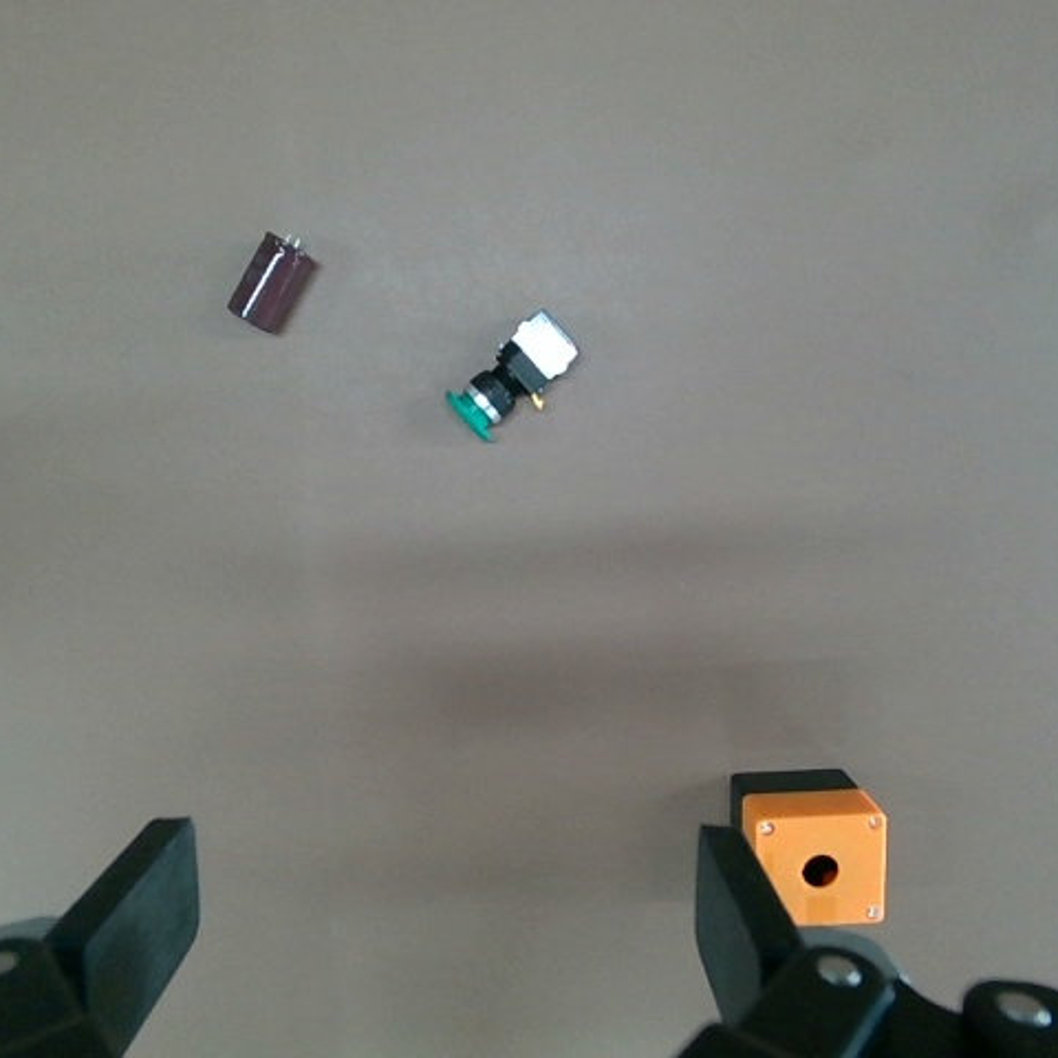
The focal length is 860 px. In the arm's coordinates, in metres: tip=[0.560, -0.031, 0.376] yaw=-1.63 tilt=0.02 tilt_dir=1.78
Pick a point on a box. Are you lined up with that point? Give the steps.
Box: at (814, 851)
Where the gripper would land: (498, 555)
Gap right in the picture ≈ 0.185 m
Gap up in the picture ≈ -0.170 m
Picture right, in the arm's axes = (cos(yaw), sin(yaw)) = (cos(-1.63), sin(-1.63)) = (-0.059, -0.998)
Picture up, in the arm's axes = (-sin(yaw), cos(yaw)) = (0.998, -0.059)
Move = gap right * picture right + gap up * picture up = 0.185 * (-0.059, -0.998) + (-0.170) * (0.998, -0.059) = (-0.181, -0.175) m
New position = tip + move = (0.560, -0.031) + (-0.181, -0.175) = (0.379, -0.206) m
Length of the move = sqrt((-0.181)^2 + (-0.175)^2) = 0.252 m
Lined up (within 0.02 m)? 0.252 >= 0.02, so no
